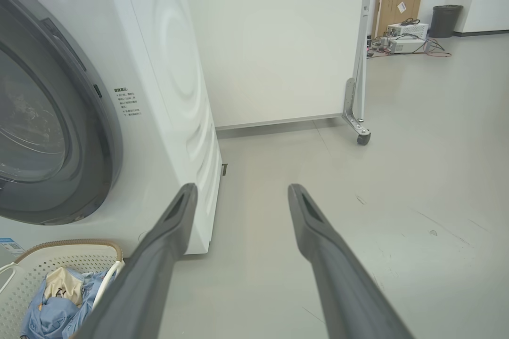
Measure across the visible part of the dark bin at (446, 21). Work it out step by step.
Real span ≈ 21.4 cm
Opposite edges: (432, 19), (456, 23)
Span in pixels = √((456 − 432)² + (23 − 19)²) = 24 px
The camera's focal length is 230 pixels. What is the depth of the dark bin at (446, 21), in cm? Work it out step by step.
Depth = focal length × real span ÷ span in pixels = 230 × 21.4 ÷ 24 = 205.1 cm
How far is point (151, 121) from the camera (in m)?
0.37
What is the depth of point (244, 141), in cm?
105.9
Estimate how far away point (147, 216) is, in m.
0.49
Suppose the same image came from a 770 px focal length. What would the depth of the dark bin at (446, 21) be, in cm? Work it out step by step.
Depth = focal length × real span ÷ span in pixels = 770 × 21.4 ÷ 24 = 686.6 cm
